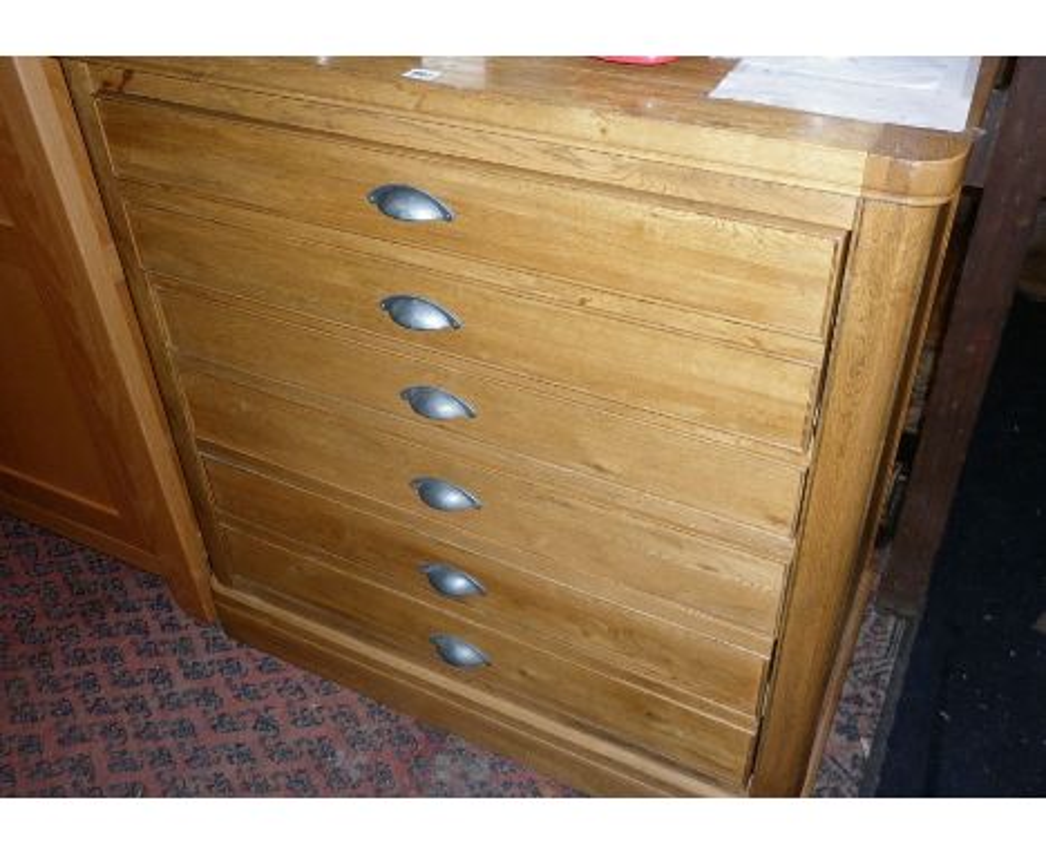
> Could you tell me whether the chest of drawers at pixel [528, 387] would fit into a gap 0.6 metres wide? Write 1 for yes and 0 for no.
0
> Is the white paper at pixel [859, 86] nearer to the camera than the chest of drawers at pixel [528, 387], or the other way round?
The white paper
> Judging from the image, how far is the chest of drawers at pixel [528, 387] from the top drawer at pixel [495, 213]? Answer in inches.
About 8.0 inches
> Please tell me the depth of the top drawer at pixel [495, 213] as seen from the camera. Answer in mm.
About 1368 millimetres
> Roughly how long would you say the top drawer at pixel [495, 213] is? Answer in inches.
About 28.4 inches
